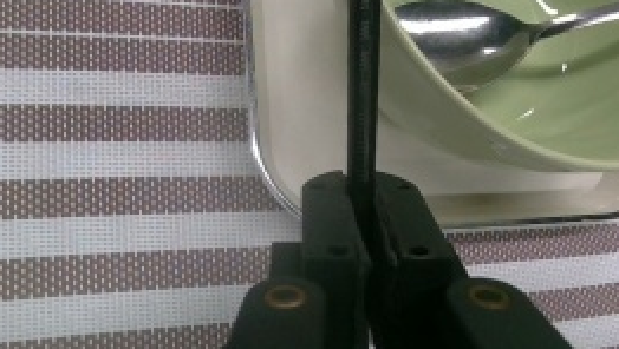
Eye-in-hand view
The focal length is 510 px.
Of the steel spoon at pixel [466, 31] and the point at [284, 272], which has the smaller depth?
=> the point at [284, 272]
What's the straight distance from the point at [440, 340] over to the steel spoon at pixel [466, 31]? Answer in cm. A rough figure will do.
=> about 11 cm
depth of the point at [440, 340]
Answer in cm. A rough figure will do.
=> about 8 cm
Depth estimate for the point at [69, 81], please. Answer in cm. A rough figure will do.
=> about 16 cm
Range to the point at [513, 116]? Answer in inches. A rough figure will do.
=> about 7 in
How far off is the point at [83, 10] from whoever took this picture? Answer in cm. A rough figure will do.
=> about 16 cm
